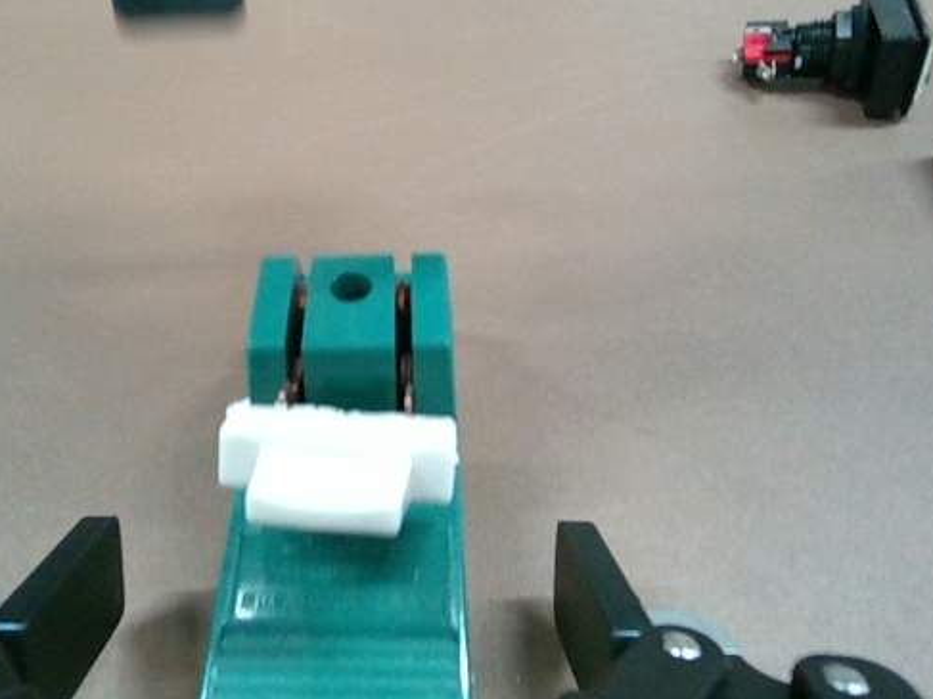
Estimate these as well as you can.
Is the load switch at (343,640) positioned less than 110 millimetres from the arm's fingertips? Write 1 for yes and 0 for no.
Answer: 1
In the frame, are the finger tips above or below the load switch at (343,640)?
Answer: above
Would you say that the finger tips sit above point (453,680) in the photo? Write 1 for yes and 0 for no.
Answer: 1
